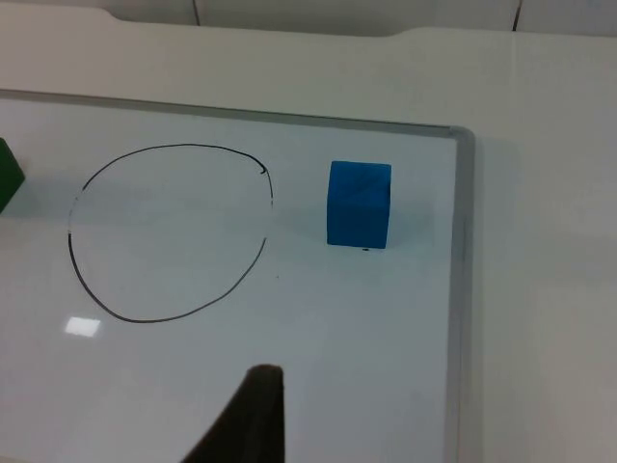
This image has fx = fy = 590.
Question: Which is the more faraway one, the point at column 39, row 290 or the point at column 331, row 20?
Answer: The point at column 331, row 20

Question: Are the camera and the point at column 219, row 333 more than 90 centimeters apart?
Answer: No

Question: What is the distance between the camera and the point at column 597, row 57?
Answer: Roughly 65.2 centimeters

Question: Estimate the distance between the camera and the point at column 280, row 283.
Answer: Roughly 46.1 centimeters

